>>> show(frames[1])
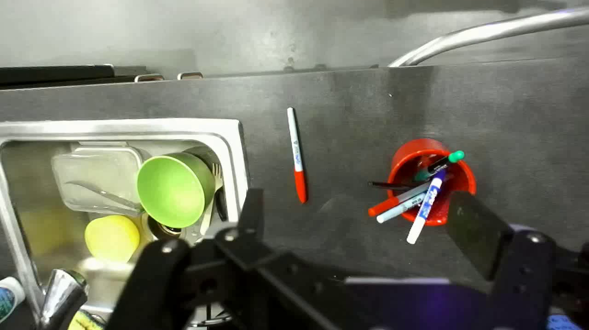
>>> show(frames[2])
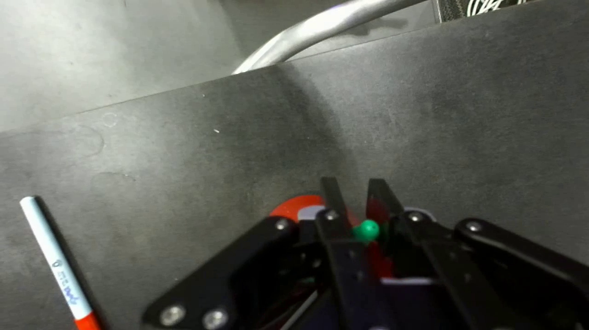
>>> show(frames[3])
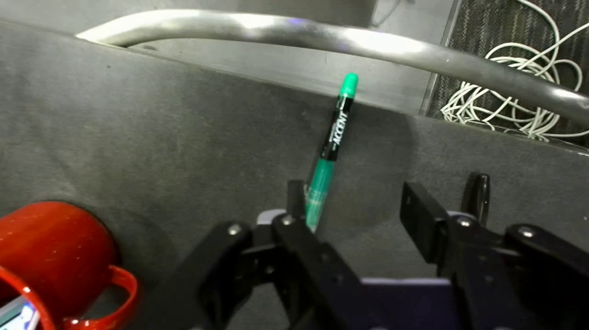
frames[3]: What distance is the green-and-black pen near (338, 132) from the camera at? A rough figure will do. 0.22 metres
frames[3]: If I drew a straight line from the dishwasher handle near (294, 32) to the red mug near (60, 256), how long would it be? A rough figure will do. 0.23 metres
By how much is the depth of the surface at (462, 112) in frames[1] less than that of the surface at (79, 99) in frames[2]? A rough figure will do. 0.62 metres
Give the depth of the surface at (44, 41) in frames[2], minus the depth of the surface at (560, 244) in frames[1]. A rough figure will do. 0.57 metres
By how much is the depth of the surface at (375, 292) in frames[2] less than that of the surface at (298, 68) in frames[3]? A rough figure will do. 0.96 metres
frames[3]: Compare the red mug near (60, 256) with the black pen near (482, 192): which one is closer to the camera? the red mug
